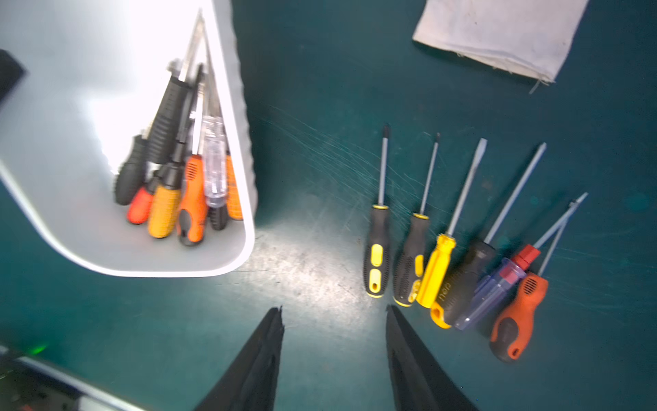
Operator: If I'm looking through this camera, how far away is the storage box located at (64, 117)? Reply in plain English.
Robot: The storage box located at (64, 117) appears at a camera distance of 225 millimeters.
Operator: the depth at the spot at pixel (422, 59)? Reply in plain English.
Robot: The camera depth at the spot at pixel (422, 59) is 213 millimeters.
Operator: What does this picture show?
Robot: It shows a gripper above a green surface with a row of loose screwdrivers next to a white bin that holds more of them.
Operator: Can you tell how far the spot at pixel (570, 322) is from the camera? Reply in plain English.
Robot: From where the picture was taken, the spot at pixel (570, 322) is about 230 millimeters away.
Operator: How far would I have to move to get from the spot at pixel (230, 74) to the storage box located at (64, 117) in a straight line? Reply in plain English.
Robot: The storage box located at (64, 117) lies at a distance from the spot at pixel (230, 74) of about 218 millimeters.
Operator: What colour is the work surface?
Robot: The work surface is dark green.
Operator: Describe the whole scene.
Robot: Several screwdrivers with handles in different colours lie in a rough row on a dark green surface. To the left is a white plastic bin holding more screwdrivers, and a piece of pale cloth lies near the top. Two dark gripper fingers reach in from the bottom edge.
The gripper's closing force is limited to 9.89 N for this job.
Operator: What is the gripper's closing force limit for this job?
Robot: The closing force limit is 9.89 N.
